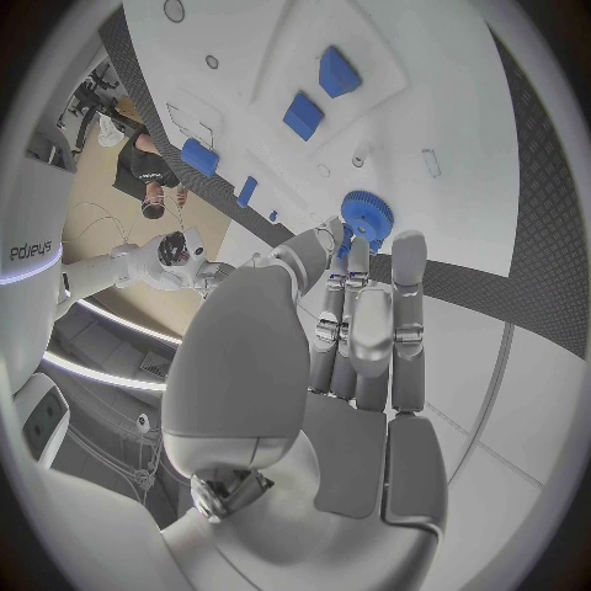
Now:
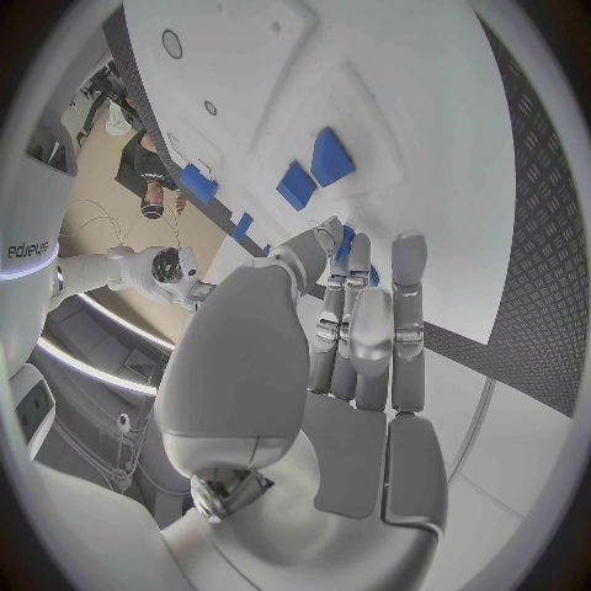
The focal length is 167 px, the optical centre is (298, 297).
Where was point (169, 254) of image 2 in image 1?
[174, 237]
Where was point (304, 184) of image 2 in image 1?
[311, 111]
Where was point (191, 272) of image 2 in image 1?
[198, 251]
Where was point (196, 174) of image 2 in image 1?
[196, 147]
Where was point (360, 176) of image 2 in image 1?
[366, 90]
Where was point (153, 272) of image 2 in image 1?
[159, 258]
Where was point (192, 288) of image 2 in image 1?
[200, 268]
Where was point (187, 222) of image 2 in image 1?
[190, 212]
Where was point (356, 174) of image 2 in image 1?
[362, 88]
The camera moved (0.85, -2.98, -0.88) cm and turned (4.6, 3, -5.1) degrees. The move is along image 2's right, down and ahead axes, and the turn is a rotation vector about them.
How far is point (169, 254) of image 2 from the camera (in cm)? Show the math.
Match in image 1: (174, 237)
Lens distortion: too large to triangulate
Depth by eye ≈ 30.3 cm
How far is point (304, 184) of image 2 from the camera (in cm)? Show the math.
Match in image 1: (311, 111)
Lens distortion: too large to triangulate
Depth by eye ≈ 10.2 cm
